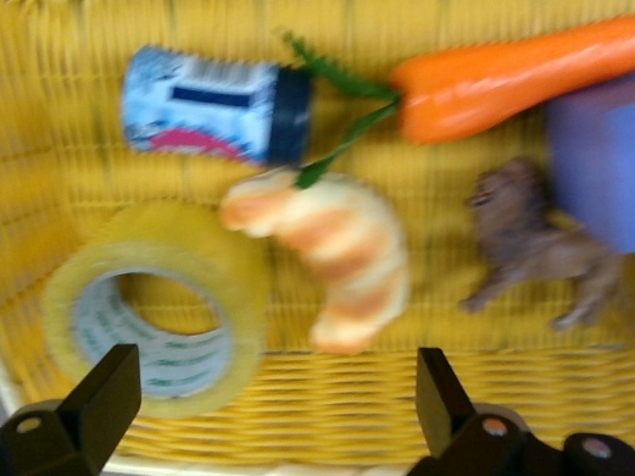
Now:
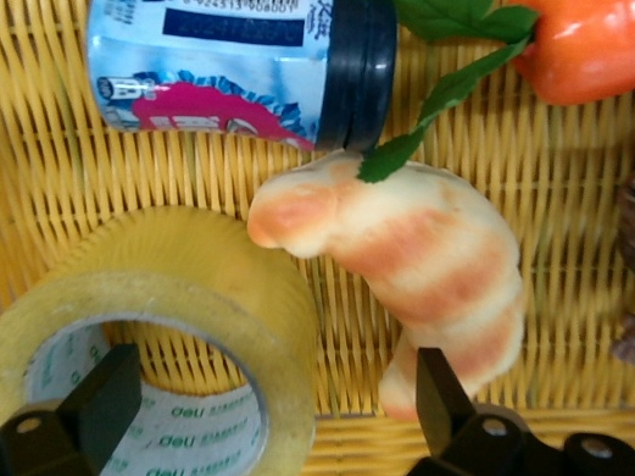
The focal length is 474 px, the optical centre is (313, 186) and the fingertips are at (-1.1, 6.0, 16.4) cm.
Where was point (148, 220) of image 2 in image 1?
[152, 208]
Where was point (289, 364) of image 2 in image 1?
[244, 305]
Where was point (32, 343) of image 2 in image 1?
[77, 286]
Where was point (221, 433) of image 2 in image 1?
[199, 358]
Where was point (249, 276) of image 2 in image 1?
[221, 247]
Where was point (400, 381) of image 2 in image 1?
[324, 326]
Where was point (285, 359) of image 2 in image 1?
[241, 302]
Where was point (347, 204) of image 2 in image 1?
[286, 203]
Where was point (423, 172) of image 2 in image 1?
[337, 183]
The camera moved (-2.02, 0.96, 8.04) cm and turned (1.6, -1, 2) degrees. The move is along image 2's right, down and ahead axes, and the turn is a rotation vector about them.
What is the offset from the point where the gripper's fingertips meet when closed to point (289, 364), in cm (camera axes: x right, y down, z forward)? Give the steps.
Same point in image 1: (244, 305)
Lens distortion: small
Corrected for the turn = (244, 305) rotated by (-1.6, 1, -2) degrees = (256, 321)
Parallax in y = 321 - 364 = -43 px
Pixels from centre = 321 - 186 = 135 px
Depth = (focal length * move down - pixels from centre * move ahead) / parallax = (474 * 0.96 - 135 * 8.04) / (-43) = (455.04 - 1085.4) / (-43) = -630.36 / (-43) = 14.7 cm
Right of the camera = (x - centre x) * depth / focal length = (289 - 313) * 14.7 / 474 = -0.7 cm
Down from the camera = (y - centre y) * depth / focal length = (364 - 186) * 14.7 / 474 = 5.5 cm
From the fingertips = (right, down, depth) - fingertips = (-0.7, 5.5, 14.7) - (-1.1, 6.0, 16.4) = (0.4, -0.5, -1.7) cm
Would closing now pinch that exact spot? yes
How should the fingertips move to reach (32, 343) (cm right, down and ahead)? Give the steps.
Same point in image 1: (77, 286)
Lens distortion: small
Corrected for the turn = (77, 286) rotated by (-1.6, 1, -2) degrees = (90, 307)
Parallax in x = 90 - 32 = 58 px
Pixels from centre = 90 - 313 = -223 px
Depth = (focal length * move right - pixels from centre * move ahead) / parallax = (474 * (-2.02) - (-223) * 8.04) / 58 = (-957.48 - (-1792.92)) / 58 = 835.44 / 58 = 14.4 cm
Right of the camera ≈ -8.7 cm
Down from the camera ≈ 4.8 cm
From the fingertips = (right, down, depth) - fingertips = (-8.7, 4.8, 14.4) - (-1.1, 6.0, 16.4) = (-7.6, -1.2, -2.0) cm
Would closing now pinch that exact spot? no
